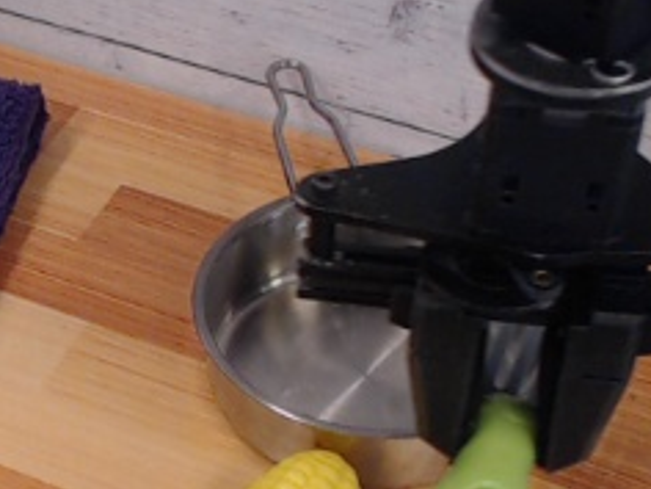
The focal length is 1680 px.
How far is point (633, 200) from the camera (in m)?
0.350
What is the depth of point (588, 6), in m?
0.299
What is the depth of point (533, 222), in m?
0.338
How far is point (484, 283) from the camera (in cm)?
36.1
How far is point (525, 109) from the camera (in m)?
0.320
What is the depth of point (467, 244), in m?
0.347
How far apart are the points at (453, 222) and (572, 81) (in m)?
0.050
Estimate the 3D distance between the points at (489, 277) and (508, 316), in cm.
1.0
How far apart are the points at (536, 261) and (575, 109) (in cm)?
4.3
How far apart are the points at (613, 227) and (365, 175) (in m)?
0.054
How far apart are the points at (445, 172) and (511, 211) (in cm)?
2.6
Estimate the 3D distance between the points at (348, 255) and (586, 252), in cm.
5.3
